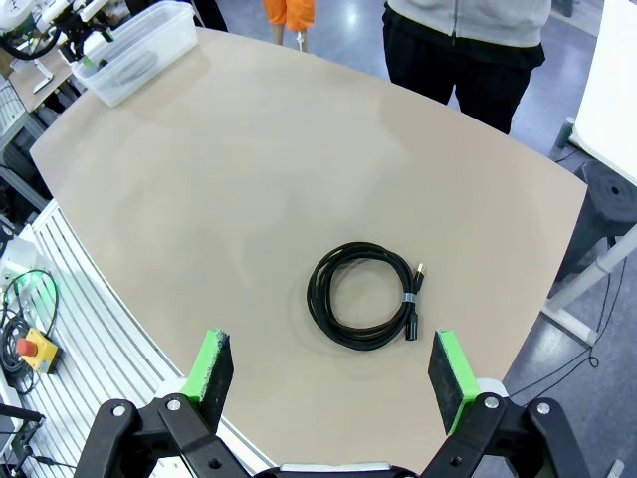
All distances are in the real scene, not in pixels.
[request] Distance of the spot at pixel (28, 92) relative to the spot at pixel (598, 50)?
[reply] 239.7 cm
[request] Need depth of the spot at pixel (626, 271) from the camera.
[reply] 118.5 cm
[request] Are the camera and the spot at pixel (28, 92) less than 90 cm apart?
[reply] no
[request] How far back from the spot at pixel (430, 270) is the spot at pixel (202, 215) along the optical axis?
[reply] 9.4 cm
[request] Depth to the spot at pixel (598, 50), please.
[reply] 63.0 cm
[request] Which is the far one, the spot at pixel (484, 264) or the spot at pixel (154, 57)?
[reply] the spot at pixel (154, 57)
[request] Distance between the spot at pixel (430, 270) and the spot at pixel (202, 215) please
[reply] 35.2 cm
